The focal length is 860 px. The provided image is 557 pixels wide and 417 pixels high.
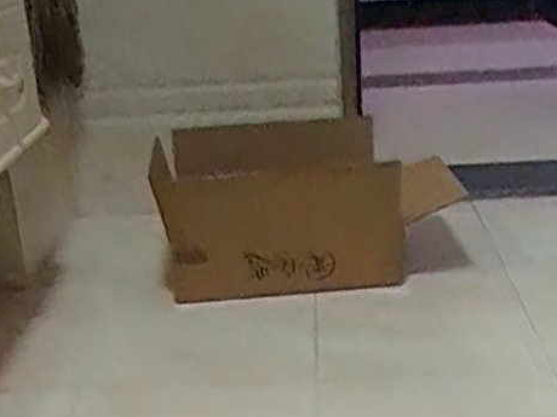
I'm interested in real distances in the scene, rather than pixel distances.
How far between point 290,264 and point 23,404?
15.07 inches

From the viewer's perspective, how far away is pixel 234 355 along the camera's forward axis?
3.504ft

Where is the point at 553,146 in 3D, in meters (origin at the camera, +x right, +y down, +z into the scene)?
(0.588, -0.132, 1.834)

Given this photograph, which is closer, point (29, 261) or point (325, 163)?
point (325, 163)

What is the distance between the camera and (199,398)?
1.008 m

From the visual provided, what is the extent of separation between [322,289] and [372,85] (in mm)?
605

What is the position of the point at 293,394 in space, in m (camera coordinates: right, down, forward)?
(0.018, 0.216, 1.000)

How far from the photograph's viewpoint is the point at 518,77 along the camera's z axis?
67.42 inches

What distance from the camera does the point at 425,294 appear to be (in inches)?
46.09

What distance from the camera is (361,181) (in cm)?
116.2

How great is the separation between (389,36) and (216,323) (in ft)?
2.419

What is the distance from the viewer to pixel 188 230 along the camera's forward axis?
116.7 cm

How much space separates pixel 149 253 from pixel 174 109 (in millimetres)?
305

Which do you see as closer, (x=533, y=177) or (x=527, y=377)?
(x=527, y=377)

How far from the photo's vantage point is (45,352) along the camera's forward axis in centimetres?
108.7

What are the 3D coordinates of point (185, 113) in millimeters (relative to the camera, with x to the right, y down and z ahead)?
(-139, -143, 1295)

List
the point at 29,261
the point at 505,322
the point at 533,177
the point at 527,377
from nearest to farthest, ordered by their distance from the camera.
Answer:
the point at 527,377 < the point at 505,322 < the point at 29,261 < the point at 533,177

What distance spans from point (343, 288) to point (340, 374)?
0.683 ft

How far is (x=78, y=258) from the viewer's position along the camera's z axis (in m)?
1.386

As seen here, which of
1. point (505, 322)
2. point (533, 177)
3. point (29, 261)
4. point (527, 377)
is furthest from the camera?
point (533, 177)

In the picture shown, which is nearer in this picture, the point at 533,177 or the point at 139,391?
the point at 139,391

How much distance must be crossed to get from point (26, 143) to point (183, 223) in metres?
0.232

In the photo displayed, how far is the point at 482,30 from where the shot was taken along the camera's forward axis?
1.859 meters
